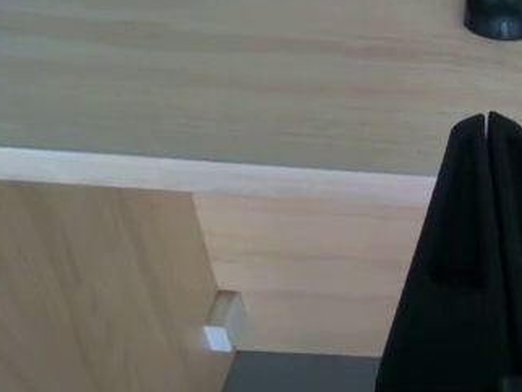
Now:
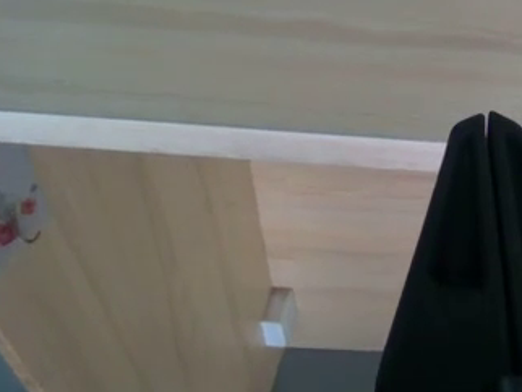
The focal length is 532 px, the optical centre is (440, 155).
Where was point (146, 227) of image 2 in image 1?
[33, 236]
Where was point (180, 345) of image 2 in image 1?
[88, 355]
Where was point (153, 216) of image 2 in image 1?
[42, 224]
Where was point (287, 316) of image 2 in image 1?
[233, 320]
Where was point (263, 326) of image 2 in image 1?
[206, 330]
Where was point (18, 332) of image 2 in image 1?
out of view
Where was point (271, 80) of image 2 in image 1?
[51, 90]
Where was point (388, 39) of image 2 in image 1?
[213, 44]
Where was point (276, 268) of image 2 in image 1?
[221, 271]
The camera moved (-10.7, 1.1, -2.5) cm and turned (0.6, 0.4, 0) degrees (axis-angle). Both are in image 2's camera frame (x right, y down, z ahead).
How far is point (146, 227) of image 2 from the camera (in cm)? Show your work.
In image 1: (33, 236)
Lens distortion: small
With the camera's turn undone = (33, 236) rotated by (-0.6, -0.4, 0) degrees = (26, 242)
Parallax in x = 26 - 146 = -120 px
Pixels from centre = 26 - 440 = -414 px
Depth = (focal length * move right - pixels from centre * move ahead) / parallax = (532 * (-10.7) - (-414) * (-2.5)) / (-120) = (-5692.4 - 1035) / (-120) = -6727.4 / (-120) = 56.1 cm
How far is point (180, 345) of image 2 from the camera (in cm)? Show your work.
In image 1: (88, 355)
Lens distortion: small
With the camera's turn undone = (88, 355) rotated by (-0.6, -0.4, 0) degrees = (81, 362)
Parallax in x = 81 - 180 = -99 px
Pixels from centre = 81 - 440 = -359 px
Depth = (focal length * move right - pixels from centre * move ahead) / parallax = (532 * (-10.7) - (-359) * (-2.5)) / (-99) = (-5692.4 - 897.5) / (-99) = -6589.9 / (-99) = 66.6 cm
